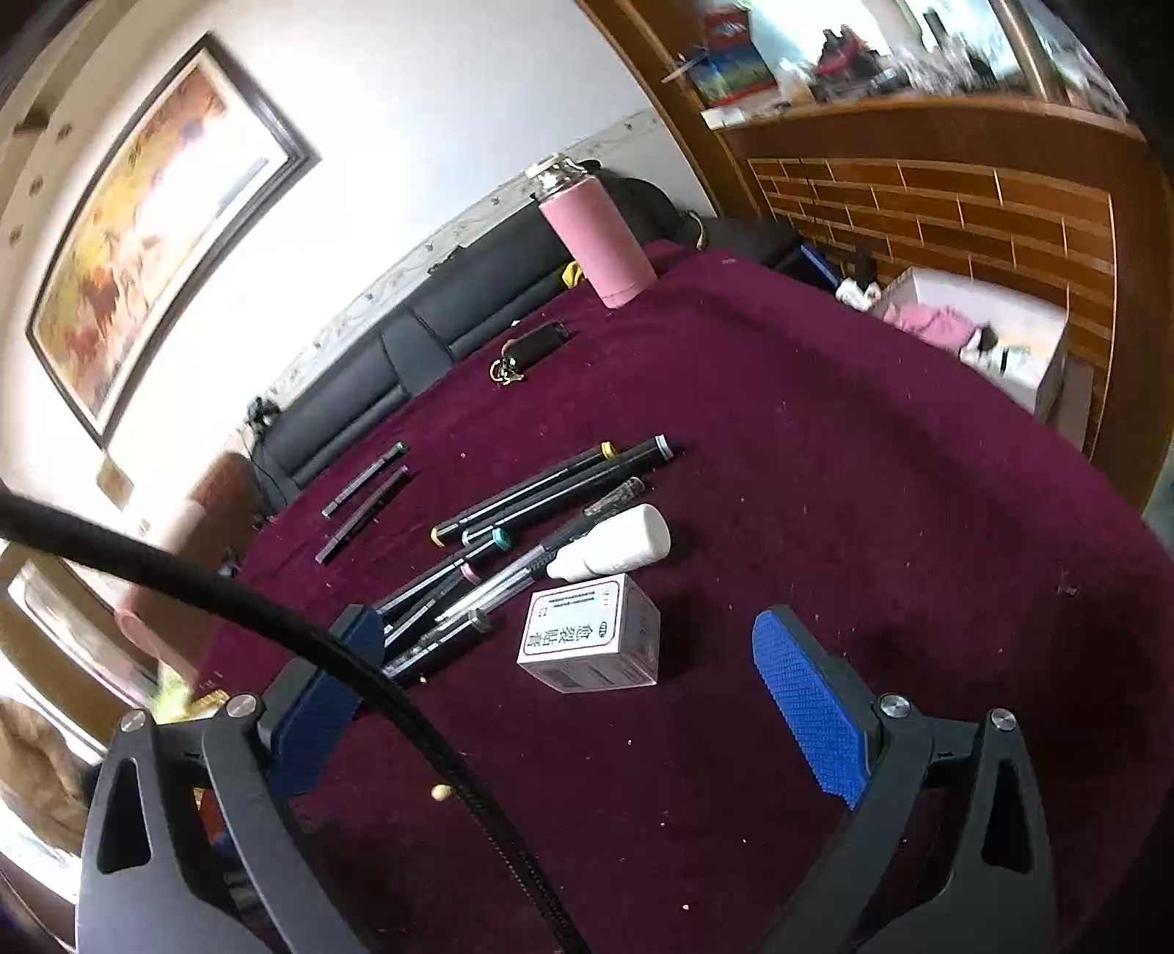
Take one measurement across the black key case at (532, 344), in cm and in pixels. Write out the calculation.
Real size ≈ 10.1 cm
Edge pixels: (491, 380), (559, 322)
Size in pixels = √((559 − 491)² + (380 − 322)²) = 89 px
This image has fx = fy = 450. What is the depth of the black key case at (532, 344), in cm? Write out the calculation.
Depth = focal length × real size / size in pixels = 450 × 10.1 / 89 = 51.1 cm
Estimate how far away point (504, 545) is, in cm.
27.8
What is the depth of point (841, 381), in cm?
20.9
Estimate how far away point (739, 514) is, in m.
0.20
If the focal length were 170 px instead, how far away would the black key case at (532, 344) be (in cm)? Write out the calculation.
Depth = focal length × real size / size in pixels = 170 × 10.1 / 89 = 19.3 cm
